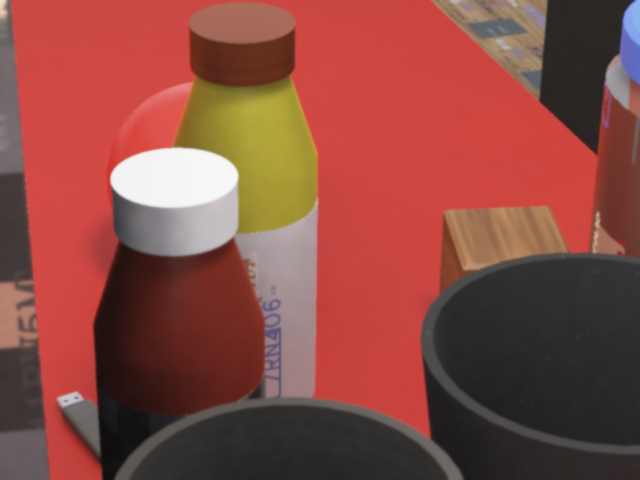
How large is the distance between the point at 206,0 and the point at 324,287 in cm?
28.3

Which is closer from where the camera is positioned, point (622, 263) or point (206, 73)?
point (622, 263)

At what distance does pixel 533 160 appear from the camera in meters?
0.715

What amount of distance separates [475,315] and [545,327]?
2.4 centimetres

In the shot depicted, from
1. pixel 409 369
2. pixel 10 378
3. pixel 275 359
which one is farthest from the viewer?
pixel 409 369

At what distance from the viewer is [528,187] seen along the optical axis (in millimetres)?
694

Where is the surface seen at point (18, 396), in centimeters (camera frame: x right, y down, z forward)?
(-5.3, 2.7, 30.2)

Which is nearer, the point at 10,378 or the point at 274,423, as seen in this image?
the point at 10,378

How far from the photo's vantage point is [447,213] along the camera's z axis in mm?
586

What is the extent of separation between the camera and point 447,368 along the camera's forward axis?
0.430m

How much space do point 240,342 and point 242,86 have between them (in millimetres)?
89

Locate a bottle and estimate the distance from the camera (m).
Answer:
[173, 302], 0.408 m

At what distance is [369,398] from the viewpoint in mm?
564

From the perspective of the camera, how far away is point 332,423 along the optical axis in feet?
1.253

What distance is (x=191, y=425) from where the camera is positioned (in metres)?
0.374

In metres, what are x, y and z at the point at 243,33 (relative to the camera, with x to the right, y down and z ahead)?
(-0.021, -0.057, 0.476)

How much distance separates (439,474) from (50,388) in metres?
0.232

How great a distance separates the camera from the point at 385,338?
1.953 feet
